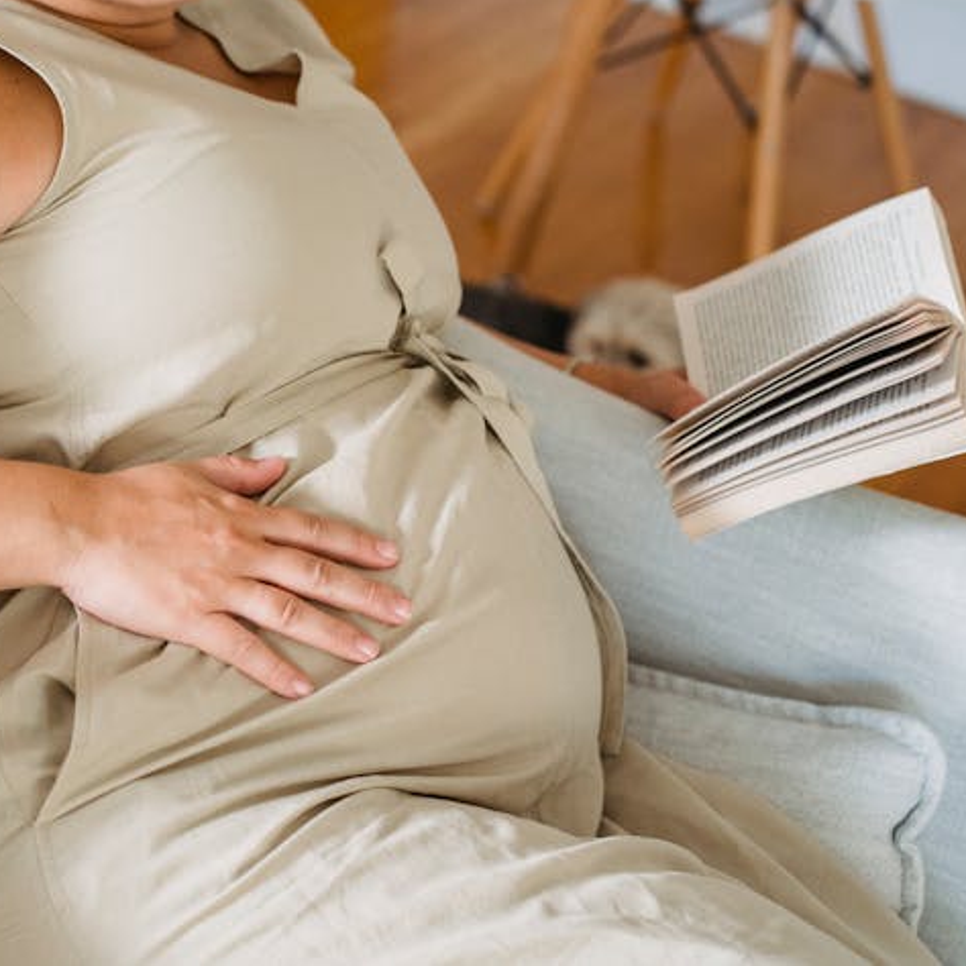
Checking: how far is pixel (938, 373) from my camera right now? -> 133.3 centimetres
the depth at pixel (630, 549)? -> 152.1 centimetres
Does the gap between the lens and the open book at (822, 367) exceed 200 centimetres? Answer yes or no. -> No
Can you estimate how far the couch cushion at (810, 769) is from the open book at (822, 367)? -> 24.3 centimetres
